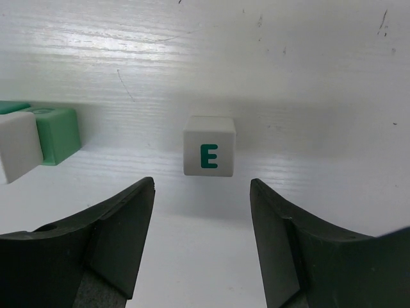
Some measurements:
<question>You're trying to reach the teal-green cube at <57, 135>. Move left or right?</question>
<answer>left</answer>
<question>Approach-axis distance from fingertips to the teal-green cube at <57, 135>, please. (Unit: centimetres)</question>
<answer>2.3 centimetres</answer>
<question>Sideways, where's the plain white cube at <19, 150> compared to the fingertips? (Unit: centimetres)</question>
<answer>9.3 centimetres left</answer>
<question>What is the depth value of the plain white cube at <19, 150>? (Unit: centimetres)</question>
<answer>12.9 centimetres</answer>
